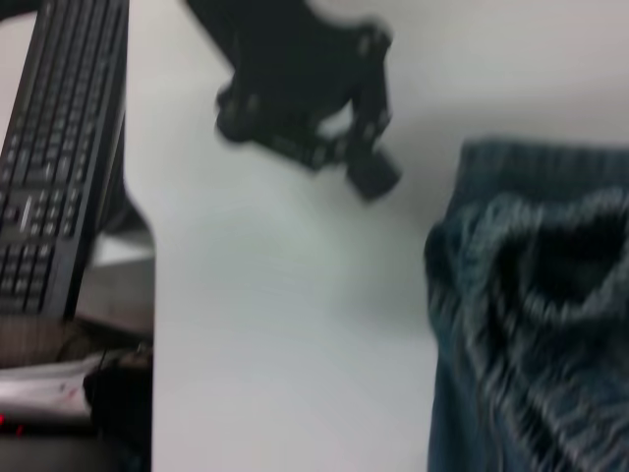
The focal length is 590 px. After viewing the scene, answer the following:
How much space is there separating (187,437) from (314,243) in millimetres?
134

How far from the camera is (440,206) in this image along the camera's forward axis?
34.8 cm

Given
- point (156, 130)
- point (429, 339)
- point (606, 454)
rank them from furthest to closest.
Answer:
point (156, 130) > point (429, 339) > point (606, 454)

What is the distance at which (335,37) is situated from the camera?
0.851 feet

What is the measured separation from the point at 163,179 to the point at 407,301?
186 mm

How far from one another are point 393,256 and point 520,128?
106 millimetres

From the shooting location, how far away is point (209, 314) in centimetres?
36.3

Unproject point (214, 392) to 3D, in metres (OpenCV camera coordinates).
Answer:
(-0.061, 0.090, 0.347)

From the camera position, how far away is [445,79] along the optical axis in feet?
1.23

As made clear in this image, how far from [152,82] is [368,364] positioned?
0.847 feet

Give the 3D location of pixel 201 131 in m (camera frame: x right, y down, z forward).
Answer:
(-0.081, -0.073, 0.410)

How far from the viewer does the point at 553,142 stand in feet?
1.13

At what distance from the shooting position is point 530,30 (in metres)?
0.37

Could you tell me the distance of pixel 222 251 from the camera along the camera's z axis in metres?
0.38

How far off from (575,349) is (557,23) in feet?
0.71

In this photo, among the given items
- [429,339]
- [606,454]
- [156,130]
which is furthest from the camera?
[156,130]

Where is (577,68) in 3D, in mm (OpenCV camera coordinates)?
(152, -100, 356)

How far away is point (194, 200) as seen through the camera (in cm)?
39.3

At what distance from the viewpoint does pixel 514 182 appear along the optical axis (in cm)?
32.6

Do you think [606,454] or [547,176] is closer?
[606,454]

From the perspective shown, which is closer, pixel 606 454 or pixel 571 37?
pixel 606 454

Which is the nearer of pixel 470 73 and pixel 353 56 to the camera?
pixel 353 56

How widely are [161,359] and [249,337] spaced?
0.187 feet
